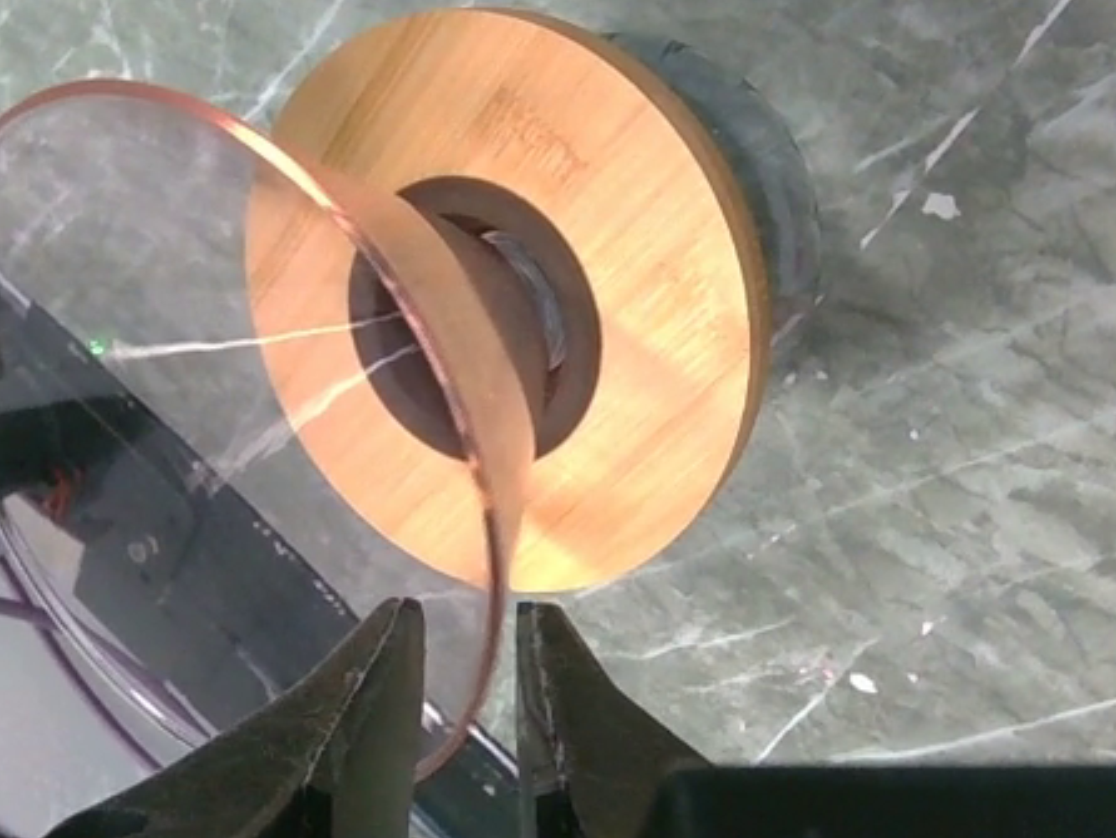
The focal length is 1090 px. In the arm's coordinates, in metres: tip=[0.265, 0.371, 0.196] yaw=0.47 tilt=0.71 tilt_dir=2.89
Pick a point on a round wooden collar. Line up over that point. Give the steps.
Round wooden collar: pixel (465, 99)
Going straight down, the gripper lands at: (693, 449)
Offset right in the image ≈ -0.049 m
Offset up in the image ≈ 0.061 m
Image right, in the arm's axes = (cos(yaw), sin(yaw)) = (cos(0.47), sin(0.47)) = (0.892, 0.453)
Image up, in the arm's axes = (-sin(yaw), cos(yaw)) = (-0.453, 0.892)
Move = offset right * image right + offset up * image up = -0.049 * (0.892, 0.453) + 0.061 * (-0.453, 0.892) = (-0.071, 0.032) m
Target = tip + move = (0.265, 0.371) + (-0.071, 0.032) = (0.194, 0.403) m
Length of the move = sqrt((-0.071)^2 + 0.032^2) = 0.078 m
Already lined up (within 0.02 m)? 0.078 >= 0.02, so no
